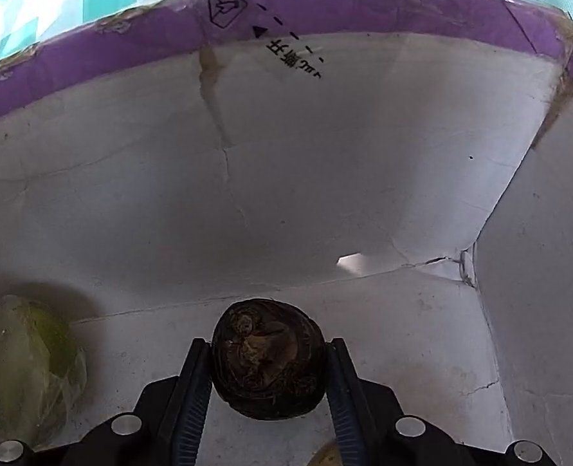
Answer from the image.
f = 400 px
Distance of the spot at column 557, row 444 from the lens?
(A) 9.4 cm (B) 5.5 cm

(A)

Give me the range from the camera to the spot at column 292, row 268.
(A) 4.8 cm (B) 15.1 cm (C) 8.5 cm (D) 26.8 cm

(B)

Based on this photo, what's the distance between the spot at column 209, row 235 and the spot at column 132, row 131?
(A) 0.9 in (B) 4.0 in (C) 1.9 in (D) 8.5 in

(C)

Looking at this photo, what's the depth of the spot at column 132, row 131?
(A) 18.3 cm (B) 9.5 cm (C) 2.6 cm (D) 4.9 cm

(B)

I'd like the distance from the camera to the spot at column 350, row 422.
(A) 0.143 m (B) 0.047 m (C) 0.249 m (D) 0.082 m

(D)

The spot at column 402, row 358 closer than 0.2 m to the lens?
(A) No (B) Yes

(B)

